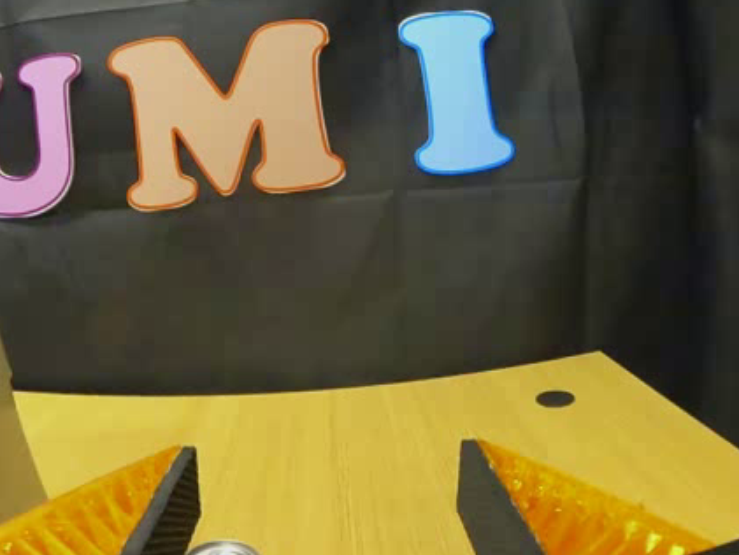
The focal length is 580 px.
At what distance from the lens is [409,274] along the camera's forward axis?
3.603 feet

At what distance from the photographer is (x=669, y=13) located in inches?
42.08

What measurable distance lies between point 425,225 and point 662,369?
72.6 cm

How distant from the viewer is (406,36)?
3.271 ft

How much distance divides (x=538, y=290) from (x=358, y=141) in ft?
1.599

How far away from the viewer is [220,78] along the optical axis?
0.985 metres

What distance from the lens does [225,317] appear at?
3.530ft

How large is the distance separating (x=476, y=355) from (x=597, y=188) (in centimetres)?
45.7

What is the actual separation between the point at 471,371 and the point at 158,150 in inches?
30.83

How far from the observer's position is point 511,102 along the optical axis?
3.480 ft

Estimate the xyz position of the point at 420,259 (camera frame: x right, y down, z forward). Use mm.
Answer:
(98, -40, 1095)

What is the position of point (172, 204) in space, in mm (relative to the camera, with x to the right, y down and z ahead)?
(-360, -152, 1020)

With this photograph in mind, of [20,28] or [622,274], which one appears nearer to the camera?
[20,28]

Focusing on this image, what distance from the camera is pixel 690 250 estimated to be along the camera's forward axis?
3.960ft

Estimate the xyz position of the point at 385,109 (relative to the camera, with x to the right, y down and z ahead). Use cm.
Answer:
(3.4, -35.1, 103.2)

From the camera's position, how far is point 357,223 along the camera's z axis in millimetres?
1065

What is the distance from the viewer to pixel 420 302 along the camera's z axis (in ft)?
3.649

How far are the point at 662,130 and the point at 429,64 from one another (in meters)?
0.556

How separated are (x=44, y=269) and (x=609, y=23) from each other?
4.255 feet
